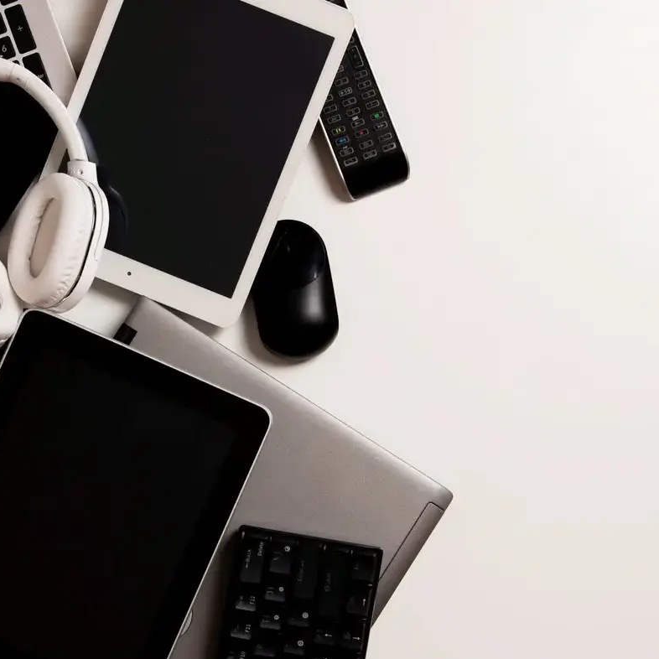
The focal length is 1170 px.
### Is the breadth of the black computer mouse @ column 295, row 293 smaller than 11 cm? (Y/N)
Y

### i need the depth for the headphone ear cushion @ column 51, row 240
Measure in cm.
80.7

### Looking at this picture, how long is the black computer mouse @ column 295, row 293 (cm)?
10.5

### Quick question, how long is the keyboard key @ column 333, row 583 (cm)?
5.3

